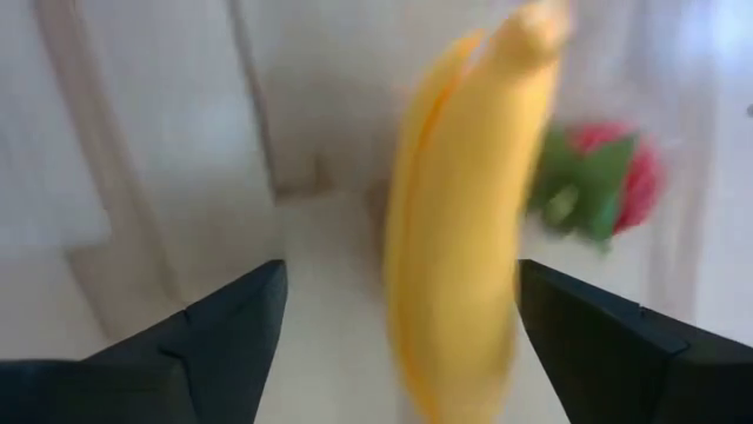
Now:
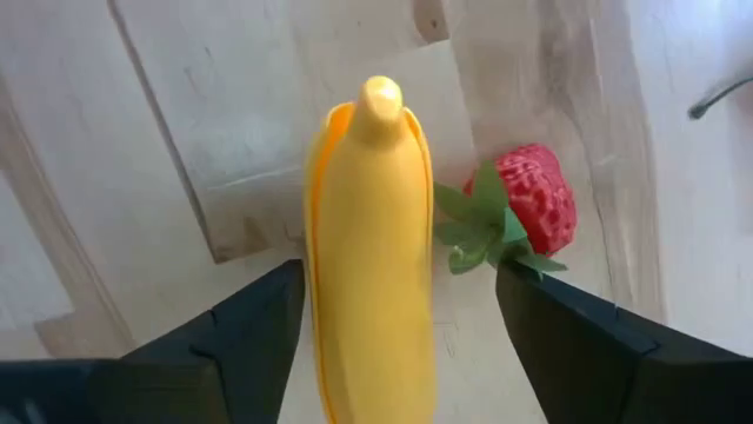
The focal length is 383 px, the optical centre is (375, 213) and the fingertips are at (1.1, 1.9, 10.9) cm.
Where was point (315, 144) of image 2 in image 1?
[437, 73]
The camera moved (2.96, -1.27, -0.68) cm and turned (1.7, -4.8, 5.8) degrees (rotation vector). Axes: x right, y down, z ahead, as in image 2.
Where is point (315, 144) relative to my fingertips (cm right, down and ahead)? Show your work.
In image 1: (437, 73)
Lens distortion: small
With the camera's turn undone = (437, 73) rotated by (-1.7, 4.8, -5.8) degrees = (455, 76)
Parallax in x = 455 - 315 = 140 px
Pixels from centre = 455 - 375 = 80 px
Depth = (focal length * move right - pixels from centre * move ahead) / parallax = (383 * 2.96 - 80 * (-0.68)) / 140 = (1133.68 - (-54.4)) / 140 = 1188.08 / 140 = 8.5 cm
Right of the camera = (x - centre x) * depth / focal length = (315 - 375) * 8.5 / 383 = -1.3 cm
Down from the camera = (y - centre y) * depth / focal length = (144 - 213) * 8.5 / 383 = -1.5 cm
Offset = (right, down, depth) - fingertips = (-1.3, -1.5, 8.5) - (1.1, 1.9, 10.9) = (-2.4, -3.4, -2.4) cm
Between the fingers? no
